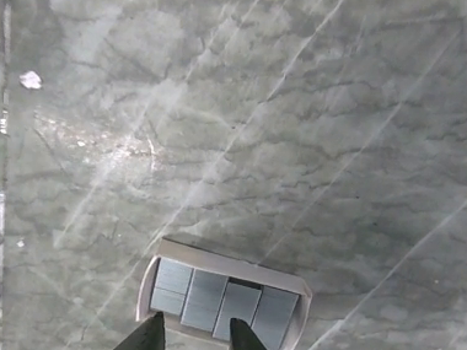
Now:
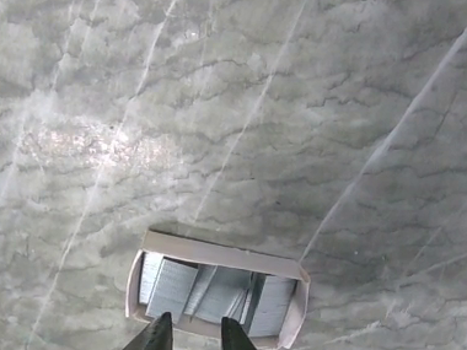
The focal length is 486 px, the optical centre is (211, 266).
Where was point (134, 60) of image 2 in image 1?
[273, 67]
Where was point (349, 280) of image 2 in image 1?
[423, 307]
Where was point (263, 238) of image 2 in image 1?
[352, 256]
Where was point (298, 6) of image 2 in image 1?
[442, 44]
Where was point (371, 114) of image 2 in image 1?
out of view
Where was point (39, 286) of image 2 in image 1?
[116, 271]
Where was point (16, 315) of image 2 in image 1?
[83, 297]
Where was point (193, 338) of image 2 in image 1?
hidden
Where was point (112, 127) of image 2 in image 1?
[234, 127]
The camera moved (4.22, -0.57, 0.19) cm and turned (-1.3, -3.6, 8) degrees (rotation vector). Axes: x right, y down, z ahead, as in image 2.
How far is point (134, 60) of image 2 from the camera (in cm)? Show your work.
In image 1: (273, 67)
Lens distortion: small
Corrected for the turn = (273, 67) rotated by (1.3, 3.6, -8) degrees = (275, 43)
Parallax in x = 275 - 134 = 141 px
Pixels from centre = 275 - 211 = 64 px
Depth = (focal length * move right - pixels from centre * move ahead) / parallax = (486 * 4.22 - 64 * 0.19) / 141 = (2050.92 - 12.16) / 141 = 2038.76 / 141 = 14.5 cm
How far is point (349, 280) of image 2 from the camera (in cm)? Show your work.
In image 1: (423, 307)
Lens distortion: small
Corrected for the turn = (423, 307) rotated by (1.3, 3.6, -8) degrees = (463, 264)
Parallax in x = 463 - 349 = 114 px
Pixels from centre = 463 - 211 = 252 px
Depth = (focal length * move right - pixels from centre * move ahead) / parallax = (486 * 4.22 - 252 * 0.19) / 114 = (2050.92 - 47.88) / 114 = 2003.04 / 114 = 17.6 cm
